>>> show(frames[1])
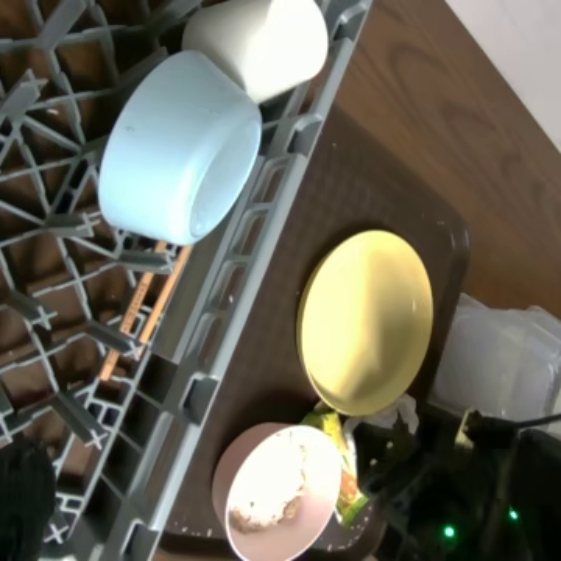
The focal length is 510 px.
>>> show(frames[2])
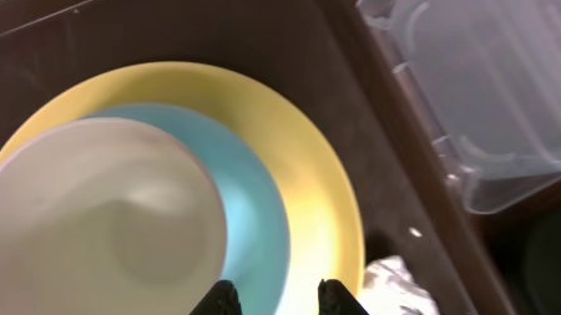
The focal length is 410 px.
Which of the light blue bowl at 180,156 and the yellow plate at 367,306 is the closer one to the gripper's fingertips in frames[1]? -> the light blue bowl
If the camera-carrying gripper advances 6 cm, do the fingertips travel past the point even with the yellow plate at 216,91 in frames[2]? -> no
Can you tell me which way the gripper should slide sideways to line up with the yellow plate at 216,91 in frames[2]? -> left
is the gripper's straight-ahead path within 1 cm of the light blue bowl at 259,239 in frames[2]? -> no
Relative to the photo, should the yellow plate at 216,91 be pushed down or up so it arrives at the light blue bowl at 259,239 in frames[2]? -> down
